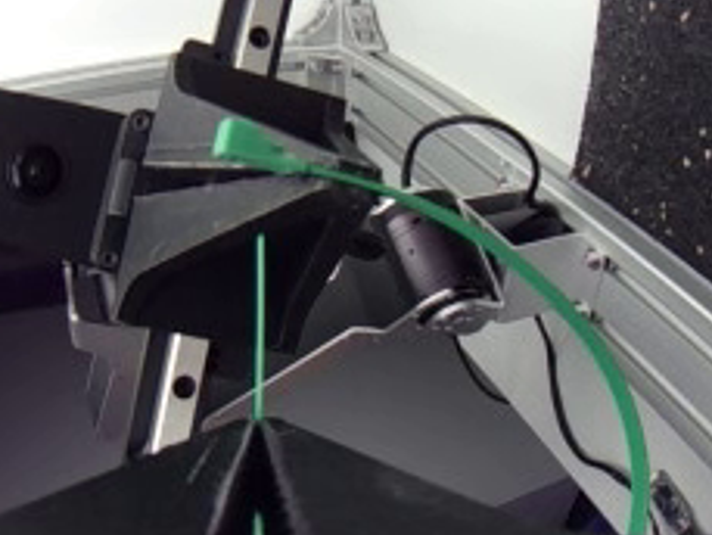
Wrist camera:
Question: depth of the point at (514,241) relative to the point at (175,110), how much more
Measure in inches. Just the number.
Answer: 10.6

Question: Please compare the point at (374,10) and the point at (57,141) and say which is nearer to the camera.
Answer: point at (57,141)

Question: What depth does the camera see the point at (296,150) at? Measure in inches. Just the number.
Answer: 4.5

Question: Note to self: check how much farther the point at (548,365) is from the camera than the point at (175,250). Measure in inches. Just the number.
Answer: 15.9

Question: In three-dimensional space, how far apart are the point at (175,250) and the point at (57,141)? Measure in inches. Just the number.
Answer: 2.9

